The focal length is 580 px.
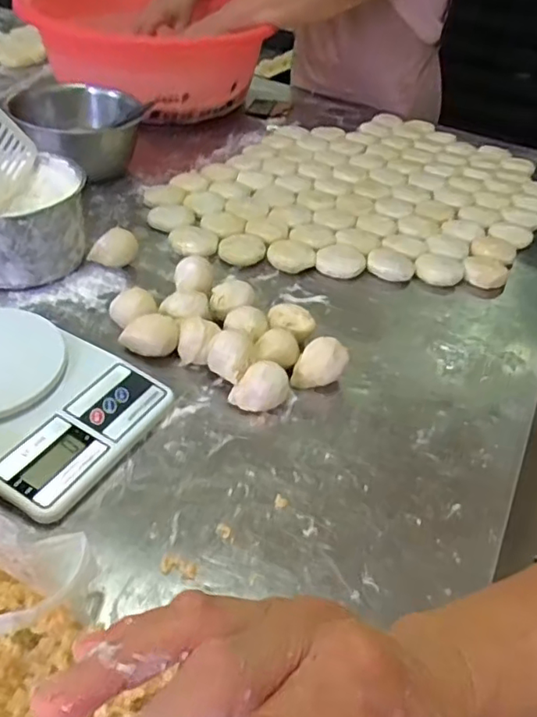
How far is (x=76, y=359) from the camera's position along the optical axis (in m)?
0.515

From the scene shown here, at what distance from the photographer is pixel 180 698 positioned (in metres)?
0.175

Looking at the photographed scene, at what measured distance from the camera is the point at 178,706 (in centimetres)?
17.3

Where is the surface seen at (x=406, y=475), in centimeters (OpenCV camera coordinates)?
(11.3, 9.6, 47.4)

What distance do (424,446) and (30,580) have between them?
0.318m

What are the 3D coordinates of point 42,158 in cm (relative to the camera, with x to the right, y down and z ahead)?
(-25.5, -22.6, 67.1)

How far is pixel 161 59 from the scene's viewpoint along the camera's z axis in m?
0.904

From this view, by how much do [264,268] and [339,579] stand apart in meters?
0.391

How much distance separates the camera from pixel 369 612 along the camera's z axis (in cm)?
38.9

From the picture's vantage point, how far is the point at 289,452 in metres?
0.488

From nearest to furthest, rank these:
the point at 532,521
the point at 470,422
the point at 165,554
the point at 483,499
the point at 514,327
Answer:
1. the point at 165,554
2. the point at 483,499
3. the point at 470,422
4. the point at 514,327
5. the point at 532,521

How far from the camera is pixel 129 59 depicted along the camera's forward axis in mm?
920

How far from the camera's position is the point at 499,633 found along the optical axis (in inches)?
10.34

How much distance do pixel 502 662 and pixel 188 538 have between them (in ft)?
0.777

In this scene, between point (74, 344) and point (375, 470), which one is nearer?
point (375, 470)

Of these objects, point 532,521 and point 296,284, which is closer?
point 296,284

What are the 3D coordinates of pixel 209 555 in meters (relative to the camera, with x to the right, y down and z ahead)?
(-0.042, 0.140, 0.414)

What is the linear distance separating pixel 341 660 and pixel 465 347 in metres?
0.472

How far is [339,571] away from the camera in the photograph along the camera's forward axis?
0.408m

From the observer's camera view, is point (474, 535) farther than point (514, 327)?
No

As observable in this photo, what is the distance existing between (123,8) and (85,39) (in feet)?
1.093

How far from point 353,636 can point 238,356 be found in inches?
13.29

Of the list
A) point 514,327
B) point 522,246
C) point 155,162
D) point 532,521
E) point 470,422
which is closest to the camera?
point 470,422
